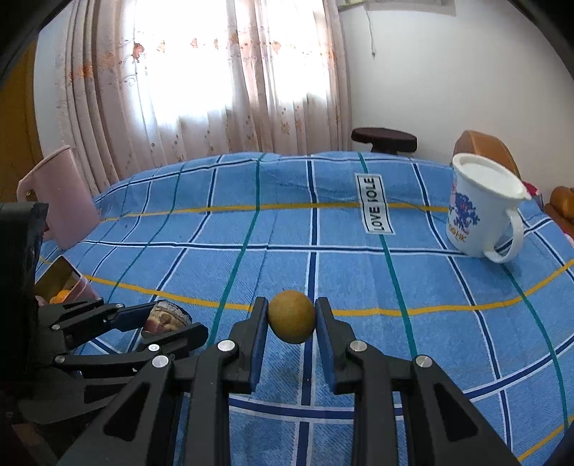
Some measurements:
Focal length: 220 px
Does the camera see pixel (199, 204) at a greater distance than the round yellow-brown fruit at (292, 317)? Yes.
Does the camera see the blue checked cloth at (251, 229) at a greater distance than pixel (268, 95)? No.
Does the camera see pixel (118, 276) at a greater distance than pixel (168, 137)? No.
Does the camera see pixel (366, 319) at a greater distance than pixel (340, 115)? No.
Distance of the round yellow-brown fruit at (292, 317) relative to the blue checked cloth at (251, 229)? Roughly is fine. Just about 176 millimetres.
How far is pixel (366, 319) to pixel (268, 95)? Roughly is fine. That's roughly 1553 millimetres.
